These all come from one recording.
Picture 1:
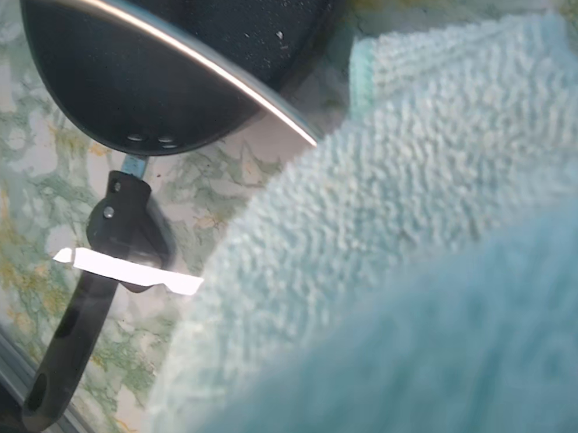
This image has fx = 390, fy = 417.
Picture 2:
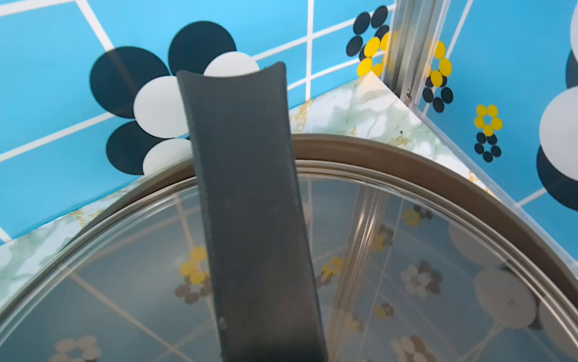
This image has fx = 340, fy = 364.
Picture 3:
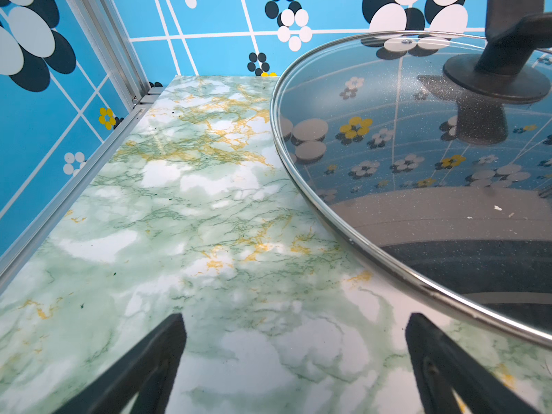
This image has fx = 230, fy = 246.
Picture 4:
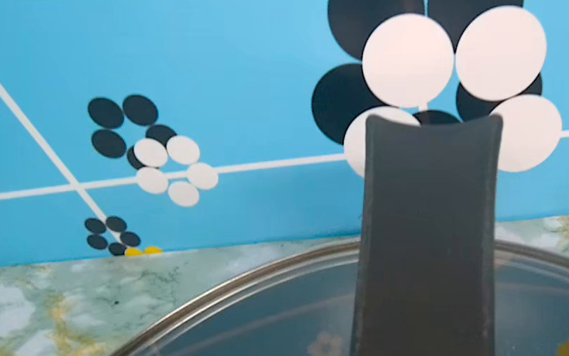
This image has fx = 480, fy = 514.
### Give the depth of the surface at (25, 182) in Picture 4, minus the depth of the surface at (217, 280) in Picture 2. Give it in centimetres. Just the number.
26.8

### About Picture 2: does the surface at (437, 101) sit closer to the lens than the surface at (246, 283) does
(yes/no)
No.

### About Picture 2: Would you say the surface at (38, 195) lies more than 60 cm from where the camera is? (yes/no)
No.

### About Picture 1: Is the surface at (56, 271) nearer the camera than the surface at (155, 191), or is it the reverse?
surface at (155, 191)

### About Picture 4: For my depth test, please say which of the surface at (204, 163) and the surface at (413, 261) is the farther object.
surface at (204, 163)

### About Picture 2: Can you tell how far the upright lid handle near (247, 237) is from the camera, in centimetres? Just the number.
10.0

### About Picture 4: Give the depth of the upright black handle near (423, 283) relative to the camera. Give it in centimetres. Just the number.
9.0

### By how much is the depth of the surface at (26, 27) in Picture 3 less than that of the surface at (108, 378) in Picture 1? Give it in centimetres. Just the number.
19.6

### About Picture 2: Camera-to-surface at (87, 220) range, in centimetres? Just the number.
31.2

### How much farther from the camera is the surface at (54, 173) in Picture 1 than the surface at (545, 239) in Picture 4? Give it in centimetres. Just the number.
17.6

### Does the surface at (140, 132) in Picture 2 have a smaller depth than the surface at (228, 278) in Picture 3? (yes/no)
No.

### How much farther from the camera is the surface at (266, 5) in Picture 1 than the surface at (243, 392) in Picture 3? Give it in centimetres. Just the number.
19.9

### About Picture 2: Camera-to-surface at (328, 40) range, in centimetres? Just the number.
35.1

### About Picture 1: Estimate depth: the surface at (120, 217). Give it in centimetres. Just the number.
33.1

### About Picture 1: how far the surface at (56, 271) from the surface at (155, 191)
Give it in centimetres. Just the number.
16.9

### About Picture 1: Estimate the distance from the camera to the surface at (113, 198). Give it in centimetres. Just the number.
33.1

